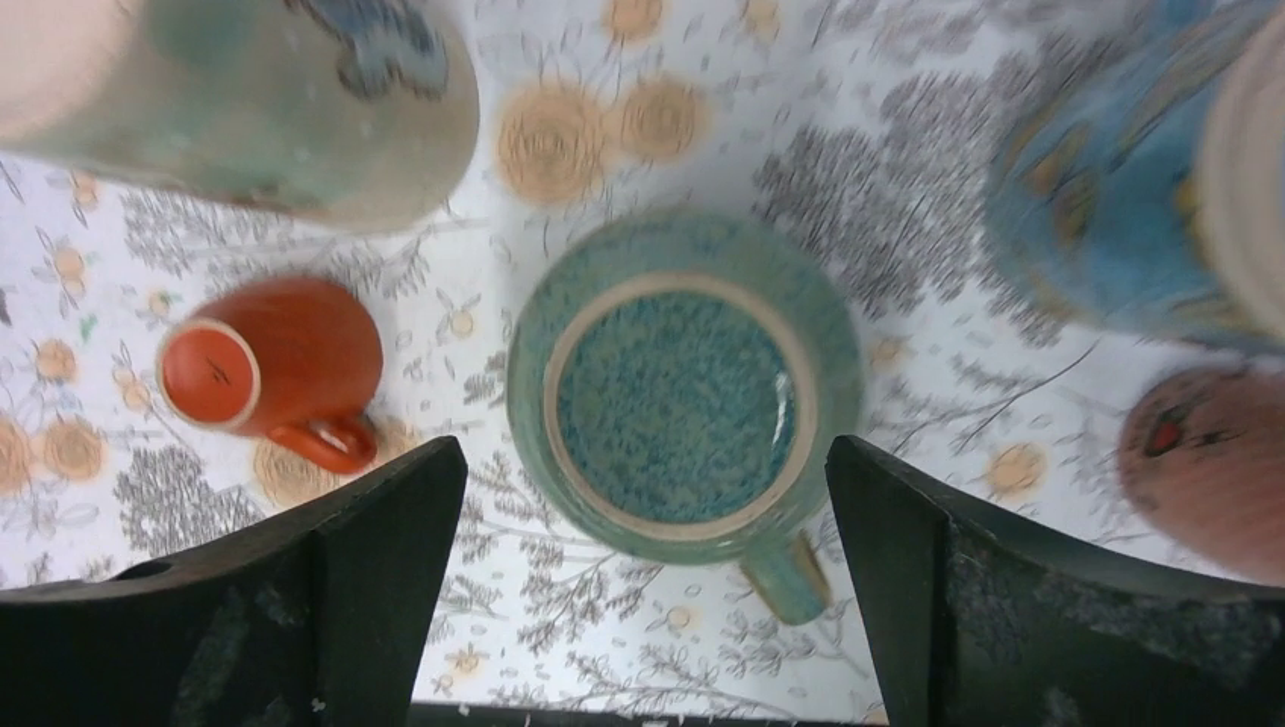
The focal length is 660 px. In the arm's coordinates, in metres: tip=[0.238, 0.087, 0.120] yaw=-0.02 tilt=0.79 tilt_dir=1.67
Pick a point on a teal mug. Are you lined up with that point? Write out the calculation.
Teal mug: pixel (682, 409)
Spot straight below the gripper: (657, 431)
Error right in the picture ≈ 0.007 m
Error up in the picture ≈ 0.006 m
Picture right, in the arm's axes = (cos(yaw), sin(yaw)) = (cos(-0.02), sin(-0.02)) = (1.000, -0.020)
Picture up, in the arm's axes = (-sin(yaw), cos(yaw)) = (0.020, 1.000)
Move = error right * picture right + error up * picture up = 0.007 * (1.000, -0.020) + 0.006 * (0.020, 1.000) = (0.007, 0.006) m
New position = tip + move = (0.238, 0.087) + (0.007, 0.006) = (0.245, 0.093) m
Length of the move = sqrt(0.007^2 + 0.006^2) = 0.009 m
Lined up (within 0.02 m)? 0.009 < 0.02, so yes
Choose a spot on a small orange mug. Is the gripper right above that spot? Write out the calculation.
Small orange mug: pixel (265, 371)
Spot straight below the gripper: (657, 431)
Error right in the picture ≈ -0.133 m
Error up in the picture ≈ 0.013 m
Picture right, in the arm's axes = (cos(yaw), sin(yaw)) = (cos(-0.02), sin(-0.02)) = (1.000, -0.020)
Picture up, in the arm's axes = (-sin(yaw), cos(yaw)) = (0.020, 1.000)
Move = error right * picture right + error up * picture up = -0.133 * (1.000, -0.020) + 0.013 * (0.020, 1.000) = (-0.133, 0.016) m
New position = tip + move = (0.238, 0.087) + (-0.133, 0.016) = (0.105, 0.103) m
Length of the move = sqrt((-0.133)^2 + 0.016^2) = 0.134 m
Lined up (within 0.02 m)? 0.134 >= 0.02, so no
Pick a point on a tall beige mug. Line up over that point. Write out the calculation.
Tall beige mug: pixel (243, 91)
Spot straight below the gripper: (657, 431)
Error right in the picture ≈ -0.086 m
Error up in the picture ≈ 0.080 m
Picture right, in the arm's axes = (cos(yaw), sin(yaw)) = (cos(-0.02), sin(-0.02)) = (1.000, -0.020)
Picture up, in the arm's axes = (-sin(yaw), cos(yaw)) = (0.020, 1.000)
Move = error right * picture right + error up * picture up = -0.086 * (1.000, -0.020) + 0.080 * (0.020, 1.000) = (-0.084, 0.082) m
New position = tip + move = (0.238, 0.087) + (-0.084, 0.082) = (0.154, 0.169) m
Length of the move = sqrt((-0.084)^2 + 0.082^2) = 0.117 m
Lined up before moving (within 0.02 m)? 0.117 >= 0.02, so no
